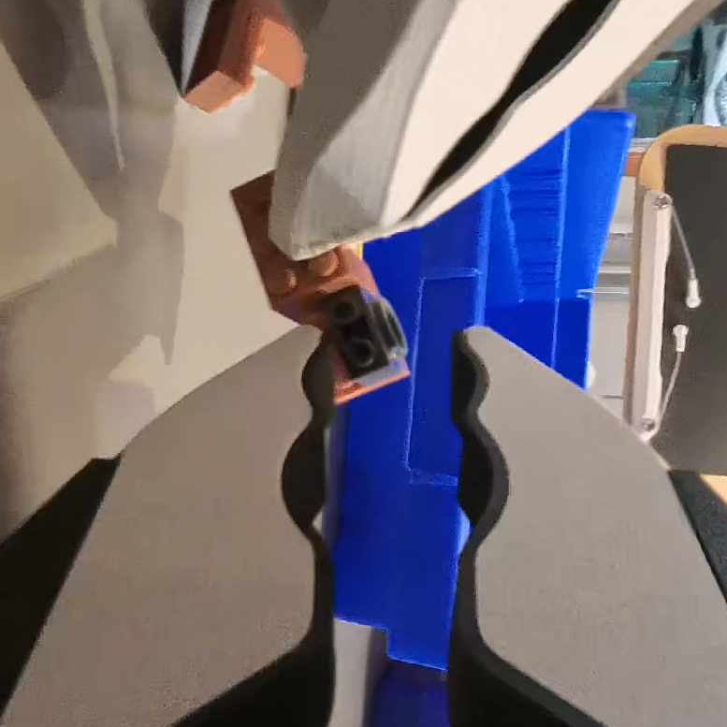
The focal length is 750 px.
Operator: Give me the range from the camera to the surface at (212, 684).
Robot: 67mm
Operator: What's the z-distance of the surface at (165, 19) from the camera?
Robot: 151mm
Operator: the surface at (585, 624) further from lens than the surface at (440, 354)
Return a boolean.
Robot: false
Operator: What's farther from the viewpoint: the surface at (712, 295) or the surface at (263, 460)?
Robot: the surface at (712, 295)
Operator: how far away is the surface at (221, 282) from the camera in this shot
Robot: 181mm
Operator: Give an estimate of the distance between the surface at (165, 19) and the surface at (212, 684).
Robot: 129mm
